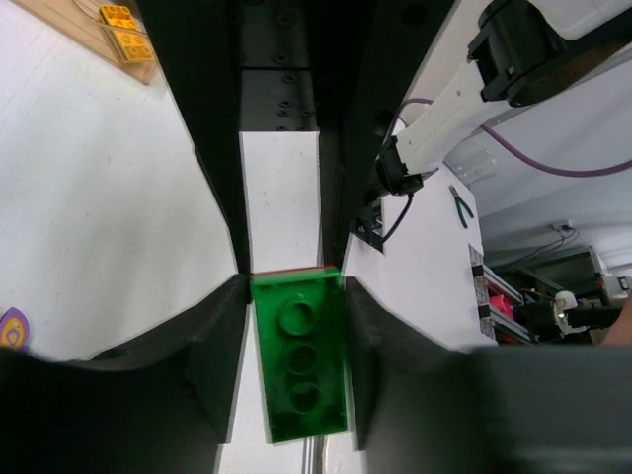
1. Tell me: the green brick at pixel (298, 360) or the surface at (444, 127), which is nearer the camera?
The green brick at pixel (298, 360)
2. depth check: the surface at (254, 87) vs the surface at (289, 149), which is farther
The surface at (289, 149)
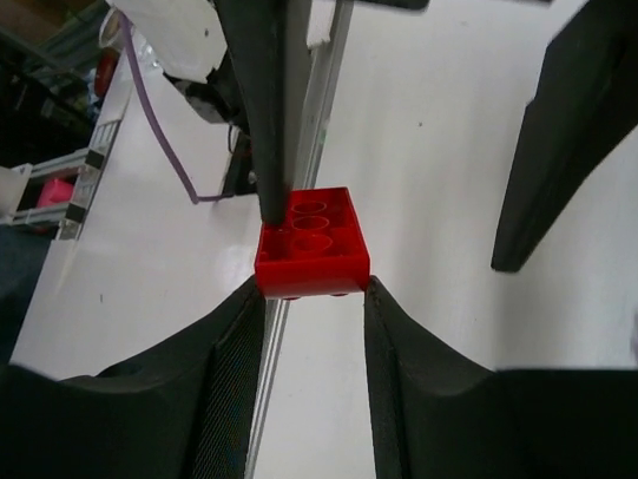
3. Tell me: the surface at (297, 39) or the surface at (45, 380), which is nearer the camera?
The surface at (45, 380)
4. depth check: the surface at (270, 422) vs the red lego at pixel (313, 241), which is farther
The surface at (270, 422)
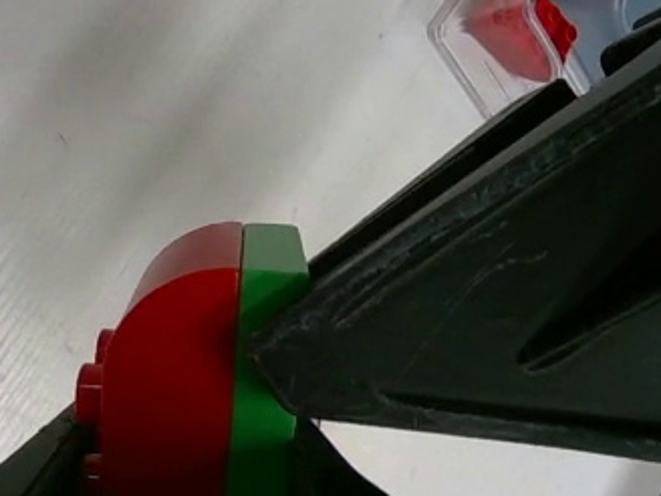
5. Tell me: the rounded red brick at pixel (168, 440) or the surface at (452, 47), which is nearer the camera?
The rounded red brick at pixel (168, 440)
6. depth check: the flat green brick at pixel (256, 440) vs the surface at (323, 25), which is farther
The surface at (323, 25)
